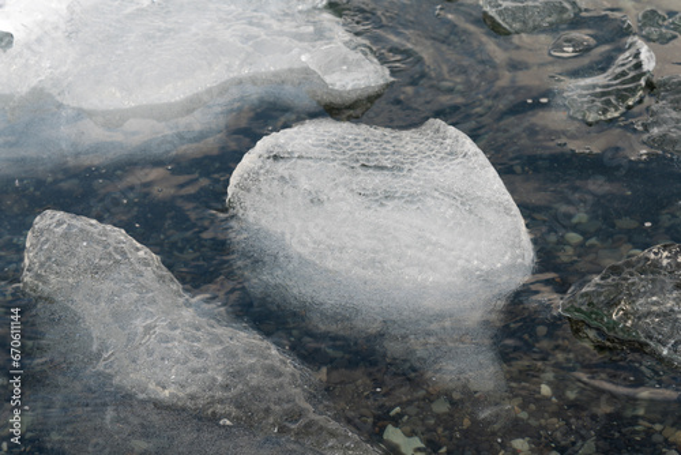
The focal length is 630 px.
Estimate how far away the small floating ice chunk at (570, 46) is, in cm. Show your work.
Opposite edges: (551, 45), (595, 45)
Physical span ≈ 26.2 cm
Span in pixels = 595 - 551 = 44 px
Depth = focal length × physical span / span in pixels = 630 × 26.2 / 44 = 375.1 cm
